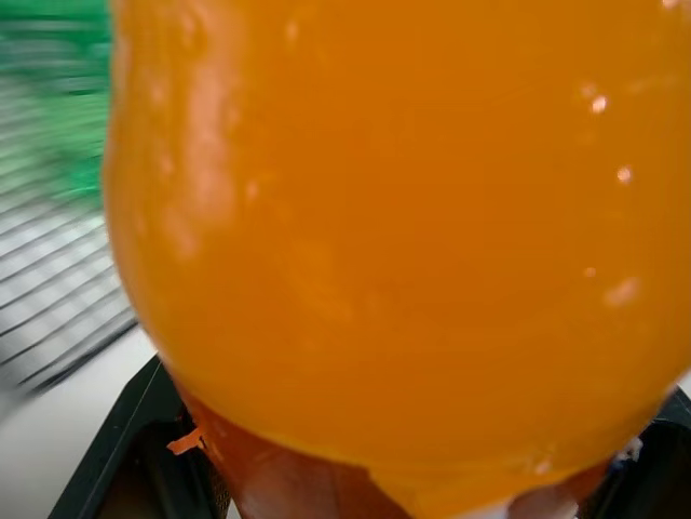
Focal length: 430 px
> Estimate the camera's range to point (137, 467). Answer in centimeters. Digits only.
6.1
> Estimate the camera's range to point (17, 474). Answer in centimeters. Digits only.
14.8
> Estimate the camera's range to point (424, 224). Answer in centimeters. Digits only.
9.4
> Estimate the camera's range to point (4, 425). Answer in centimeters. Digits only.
15.7
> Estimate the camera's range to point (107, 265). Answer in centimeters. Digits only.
21.0
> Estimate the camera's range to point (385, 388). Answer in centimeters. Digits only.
5.6
